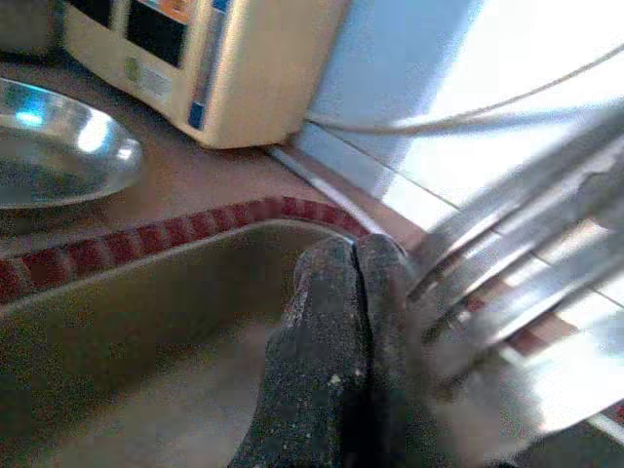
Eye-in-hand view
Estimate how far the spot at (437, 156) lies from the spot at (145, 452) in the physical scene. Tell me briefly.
33.9 centimetres or so.
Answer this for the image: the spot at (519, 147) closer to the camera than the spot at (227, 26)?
no
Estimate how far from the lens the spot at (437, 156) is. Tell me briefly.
Depth: 36.9 centimetres.
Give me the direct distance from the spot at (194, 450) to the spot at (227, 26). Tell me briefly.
roughly 30.2 centimetres
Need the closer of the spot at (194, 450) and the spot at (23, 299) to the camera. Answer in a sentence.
The spot at (23, 299) is closer.
